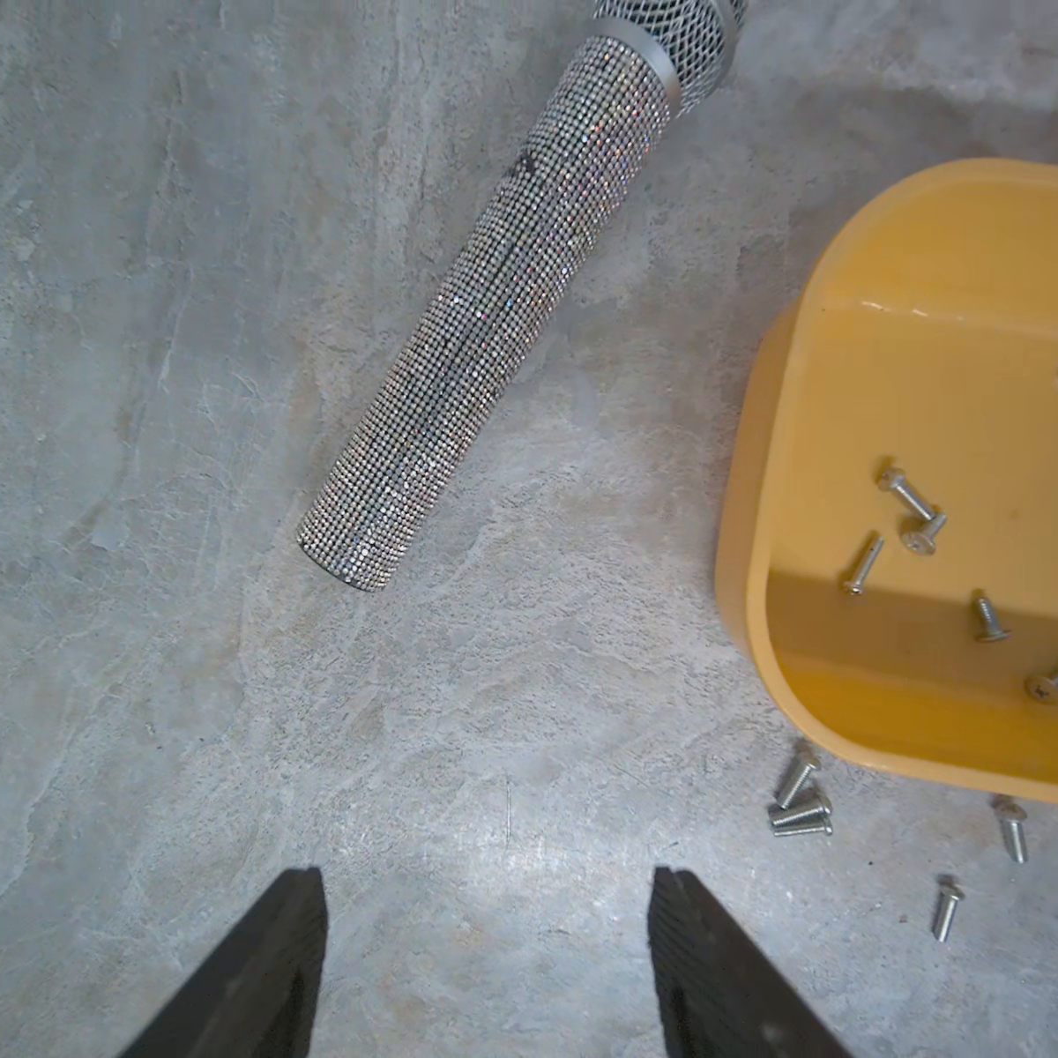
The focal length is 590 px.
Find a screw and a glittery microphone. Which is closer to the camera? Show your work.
Screw: pixel (876, 541), depth ≈ 22.6 cm
Glittery microphone: pixel (652, 60), depth ≈ 18.2 cm
Compare the depths: 18.2 < 22.6
Closer: glittery microphone
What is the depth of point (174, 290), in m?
0.233
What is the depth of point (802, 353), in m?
0.167
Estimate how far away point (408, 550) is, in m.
0.239
